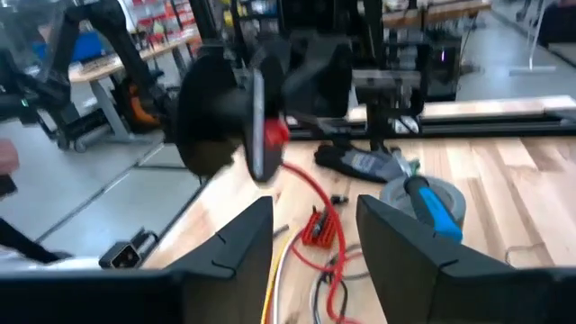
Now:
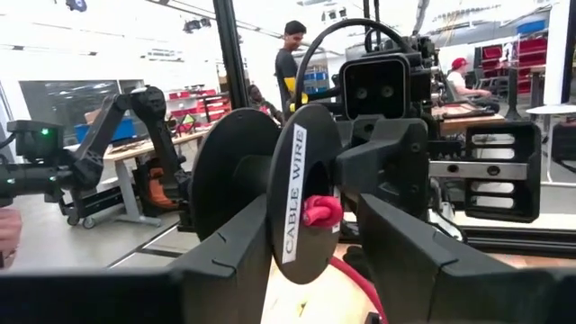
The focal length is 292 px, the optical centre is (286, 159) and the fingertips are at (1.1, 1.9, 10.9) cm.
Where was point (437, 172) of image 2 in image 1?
[360, 83]
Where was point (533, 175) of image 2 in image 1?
[423, 83]
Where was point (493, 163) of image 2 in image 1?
[403, 72]
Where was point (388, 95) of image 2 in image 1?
[320, 10]
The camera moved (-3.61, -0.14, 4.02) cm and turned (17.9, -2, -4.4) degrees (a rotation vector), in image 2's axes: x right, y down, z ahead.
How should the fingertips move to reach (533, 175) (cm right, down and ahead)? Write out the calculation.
Same point in image 1: (423, 83)
Lens distortion: small
Corrected for the turn = (423, 83) rotated by (-17.9, 2, 4.4) degrees = (434, 186)
Disparity in x = 434 − 533 = -99 px
Pixels from centre = 434 − 286 = 148 px
Depth = (focal length × move right − pixels from centre × move ahead) ÷ disparity = (292 × (-3.61) − 148 × 4.02) ÷ (-99) = (-1054.12 − 594.96) ÷ (-99) = -1649.08 ÷ (-99) = 16.7 cm
Right of the camera ≈ 14.3 cm
Down from the camera ≈ 0.9 cm
Offset = (right, down, depth) − fingertips = (14.3, 0.9, 16.7) − (1.1, 1.9, 10.9) = (13.2, -1.0, 5.8) cm
Would closing now pinch that exact spot? no
